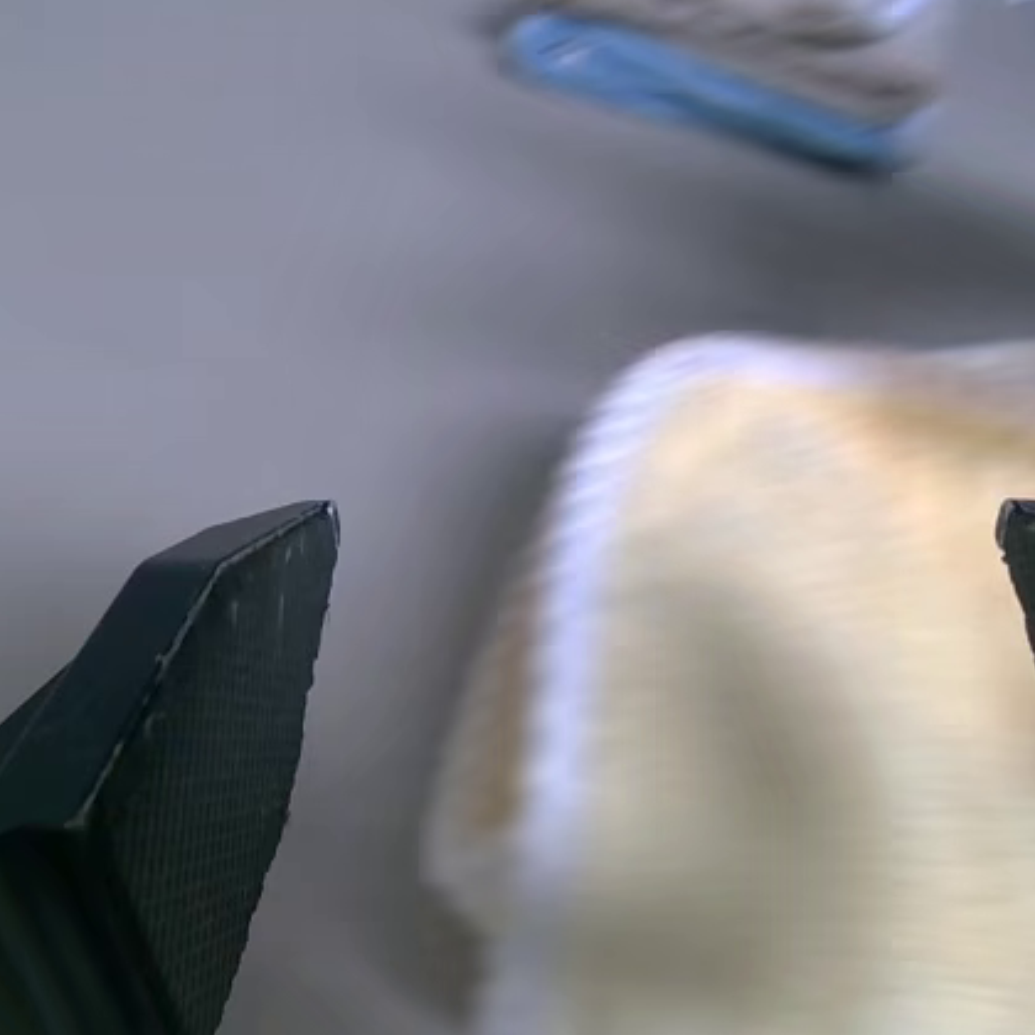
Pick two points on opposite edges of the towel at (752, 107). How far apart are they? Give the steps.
Actual size ≈ 16.6 cm
Edges: (508, 34), (912, 155)
Size in pixels = √((912 − 508)² + (155 − 34)²) = 422 px
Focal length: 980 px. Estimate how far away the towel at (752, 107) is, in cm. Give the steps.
Distance from the camera = focal length × actual size / size in pixels = 980 × 16.6 / 422 = 38.5 cm
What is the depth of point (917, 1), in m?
0.367
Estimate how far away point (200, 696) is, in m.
0.069
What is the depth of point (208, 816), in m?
0.069
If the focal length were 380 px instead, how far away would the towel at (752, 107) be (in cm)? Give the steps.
Distance from the camera = focal length × actual size / size in pixels = 380 × 16.6 / 422 = 14.9 cm
